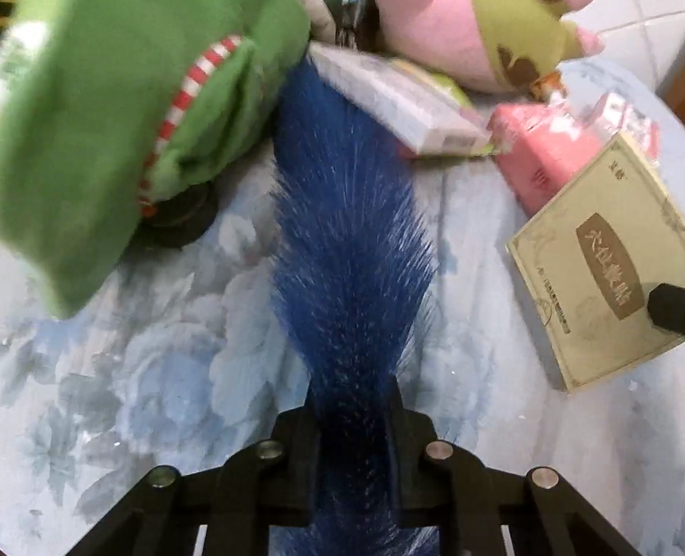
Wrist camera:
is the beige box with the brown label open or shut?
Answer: The beige box looks shut.
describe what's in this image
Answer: A black two-jaw gripper is around a fluffy dark blue, tail-like object, with plush toys and several small boxes nearby.
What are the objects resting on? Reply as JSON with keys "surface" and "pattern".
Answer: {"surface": "covered tabletop", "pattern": "blue and grey floral"}
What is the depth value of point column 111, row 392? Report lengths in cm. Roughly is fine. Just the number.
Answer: 16
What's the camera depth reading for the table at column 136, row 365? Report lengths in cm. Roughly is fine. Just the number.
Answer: 17
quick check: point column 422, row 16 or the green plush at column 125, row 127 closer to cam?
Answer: green plush at column 125, row 127
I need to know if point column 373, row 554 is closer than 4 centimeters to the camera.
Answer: No
